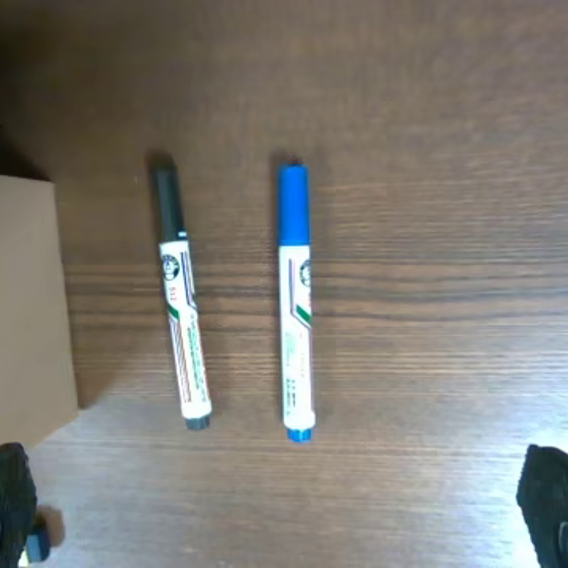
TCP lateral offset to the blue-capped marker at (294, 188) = 0.005 m to the right.
